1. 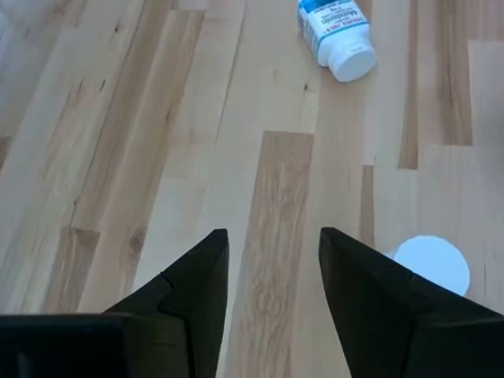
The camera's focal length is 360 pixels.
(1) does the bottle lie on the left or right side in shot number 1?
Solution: right
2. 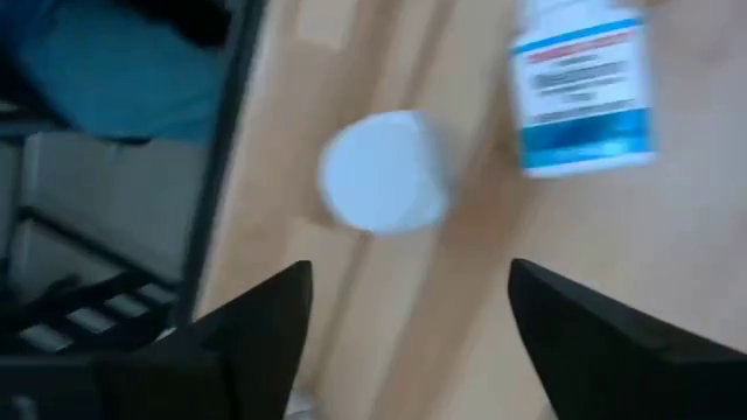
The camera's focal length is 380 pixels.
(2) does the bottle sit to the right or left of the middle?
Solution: right
